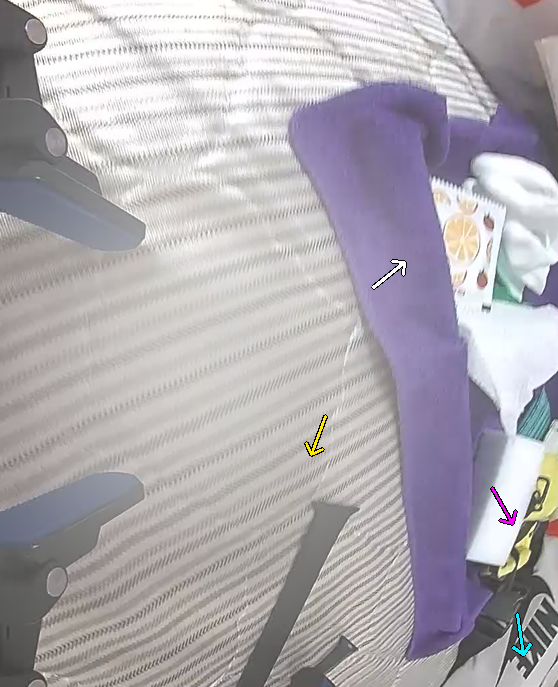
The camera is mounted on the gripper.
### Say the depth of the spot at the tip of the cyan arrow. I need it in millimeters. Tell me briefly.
The camera is 293mm from the spot at the tip of the cyan arrow.

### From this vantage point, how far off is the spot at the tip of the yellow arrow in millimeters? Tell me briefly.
Somewhere near 173mm.

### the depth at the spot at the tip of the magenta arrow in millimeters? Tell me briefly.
About 199mm from the camera.

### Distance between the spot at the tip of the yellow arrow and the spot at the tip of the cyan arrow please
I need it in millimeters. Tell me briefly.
The distance is about 416mm.

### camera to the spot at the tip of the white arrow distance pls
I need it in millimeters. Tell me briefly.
Maybe 161mm.

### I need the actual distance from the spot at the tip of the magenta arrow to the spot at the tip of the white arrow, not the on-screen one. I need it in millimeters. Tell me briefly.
Around 171mm.

